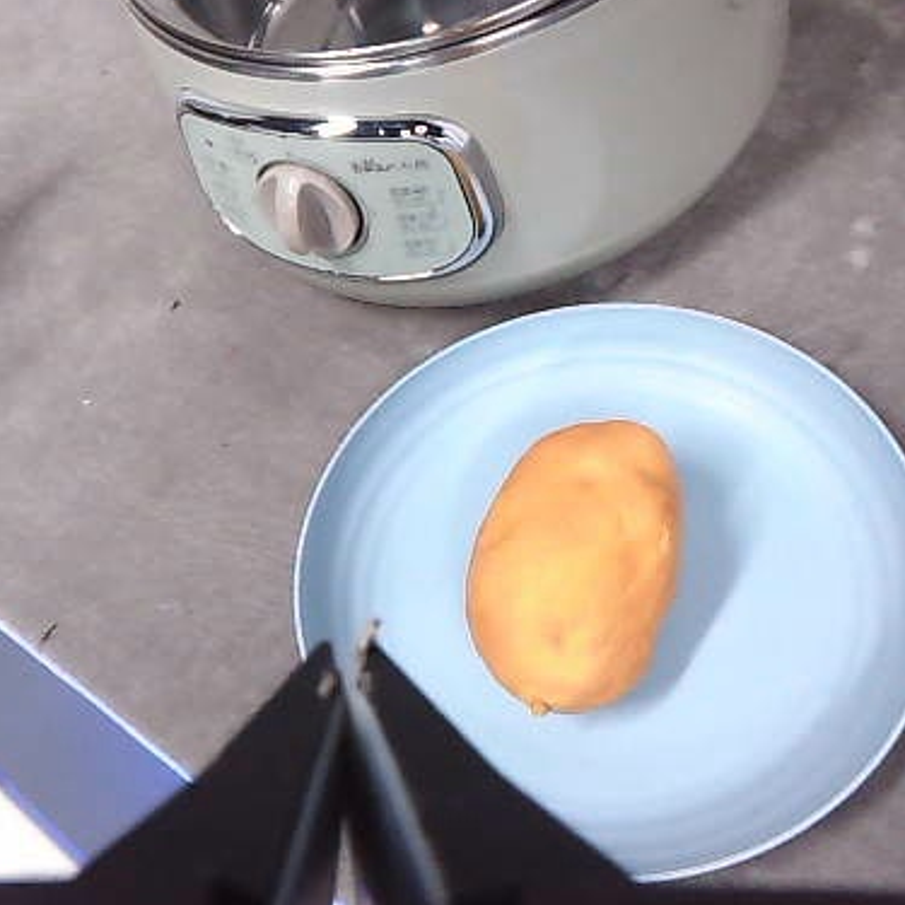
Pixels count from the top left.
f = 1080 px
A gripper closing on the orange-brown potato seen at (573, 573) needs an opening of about 6 cm.
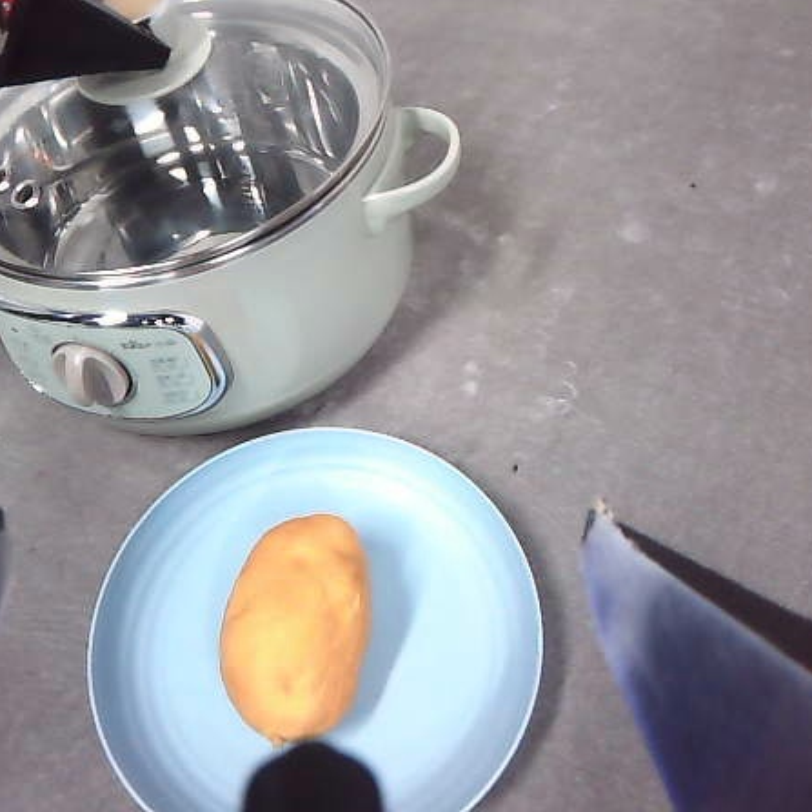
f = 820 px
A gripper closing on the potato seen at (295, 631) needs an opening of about 6 cm.
